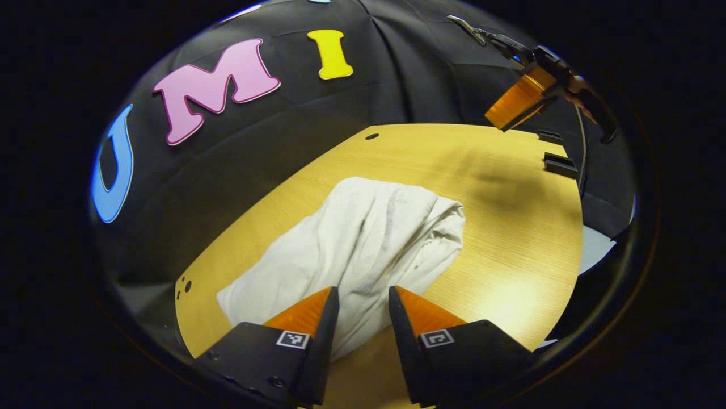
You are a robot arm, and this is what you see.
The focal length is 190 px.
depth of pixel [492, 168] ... 27.2cm
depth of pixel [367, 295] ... 14.7cm
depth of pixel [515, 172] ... 24.1cm
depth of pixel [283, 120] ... 41.4cm
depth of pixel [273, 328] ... 6.5cm
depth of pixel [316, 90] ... 43.5cm
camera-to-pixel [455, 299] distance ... 12.8cm
